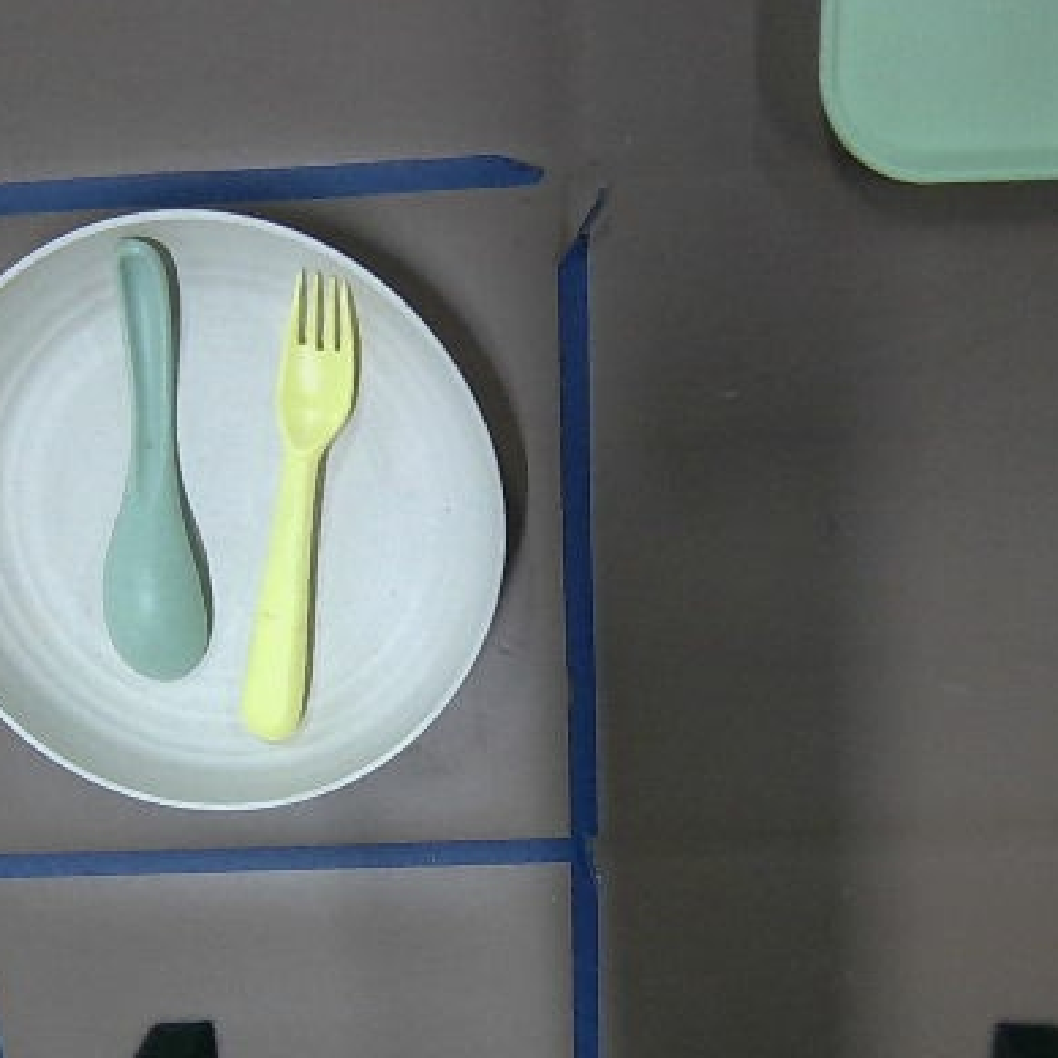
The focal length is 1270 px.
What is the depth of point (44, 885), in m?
0.49
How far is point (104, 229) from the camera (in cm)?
39.9
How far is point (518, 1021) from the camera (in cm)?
49.6
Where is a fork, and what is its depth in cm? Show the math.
Position in the image: (316, 373)
Opposite edges: (267, 738), (332, 278)
Size in the image = √((332 - 267)² + (738 - 278)²) = 465 px
Actual size ≈ 16.0 cm
Depth = focal length × actual size / size in the image = 1270 × 16.0 / 465 = 43.7 cm
